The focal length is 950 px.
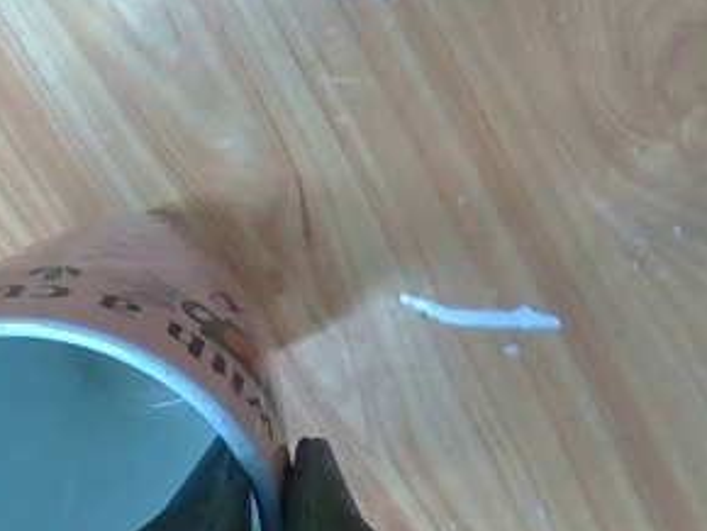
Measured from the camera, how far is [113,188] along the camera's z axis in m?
0.209

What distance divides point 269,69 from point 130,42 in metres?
0.030

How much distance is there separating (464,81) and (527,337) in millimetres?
56

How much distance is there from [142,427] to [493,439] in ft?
0.260

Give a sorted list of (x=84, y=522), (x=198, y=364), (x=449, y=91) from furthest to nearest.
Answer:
(x=449, y=91), (x=84, y=522), (x=198, y=364)

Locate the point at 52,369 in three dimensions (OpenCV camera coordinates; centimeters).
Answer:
(-5.9, 2.0, 18.3)

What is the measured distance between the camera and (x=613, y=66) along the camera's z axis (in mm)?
185

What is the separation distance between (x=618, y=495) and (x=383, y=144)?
9.6 cm

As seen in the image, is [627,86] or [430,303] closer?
[627,86]

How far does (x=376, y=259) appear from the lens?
20.5 cm

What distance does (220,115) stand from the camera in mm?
200

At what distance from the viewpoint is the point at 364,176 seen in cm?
20.0

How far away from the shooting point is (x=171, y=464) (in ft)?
0.602

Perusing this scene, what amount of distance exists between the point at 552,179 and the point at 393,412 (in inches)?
2.50

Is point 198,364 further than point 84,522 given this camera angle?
No

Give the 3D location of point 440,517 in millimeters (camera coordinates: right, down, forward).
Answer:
(21, 60, 224)

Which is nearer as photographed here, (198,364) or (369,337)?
(198,364)

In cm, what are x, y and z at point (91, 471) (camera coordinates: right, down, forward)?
(-5.1, 4.0, 17.9)

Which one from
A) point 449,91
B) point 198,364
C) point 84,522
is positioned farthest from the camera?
point 449,91

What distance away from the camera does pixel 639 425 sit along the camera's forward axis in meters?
0.208

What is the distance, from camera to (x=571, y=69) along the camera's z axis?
187mm

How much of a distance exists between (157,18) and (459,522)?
0.434 feet

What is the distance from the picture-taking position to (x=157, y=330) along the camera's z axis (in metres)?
0.125
